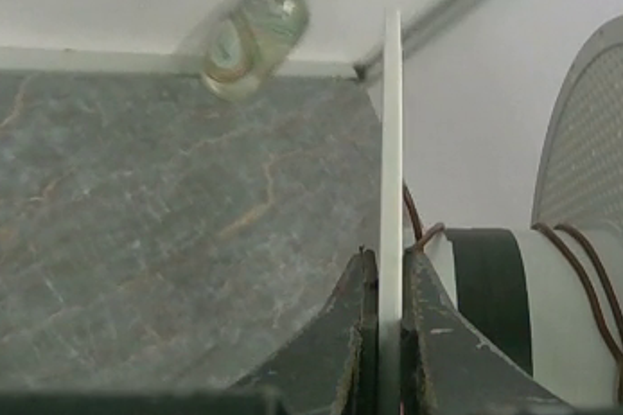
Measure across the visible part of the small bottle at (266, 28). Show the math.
Actual size ≈ 6.3 cm
Edge pixels: (240, 2), (289, 51)
Apparent size = √((289 − 240)² + (51 − 2)²) = 69 px
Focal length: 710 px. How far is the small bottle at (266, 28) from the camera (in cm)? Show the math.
Depth = focal length × actual size / apparent size = 710 × 6.3 / 69 = 64.8 cm
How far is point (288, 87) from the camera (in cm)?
80.2
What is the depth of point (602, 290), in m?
0.172
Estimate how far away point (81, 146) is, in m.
0.590
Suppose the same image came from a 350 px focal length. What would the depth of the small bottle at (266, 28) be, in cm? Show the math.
Depth = focal length × actual size / apparent size = 350 × 6.3 / 69 = 32.0 cm
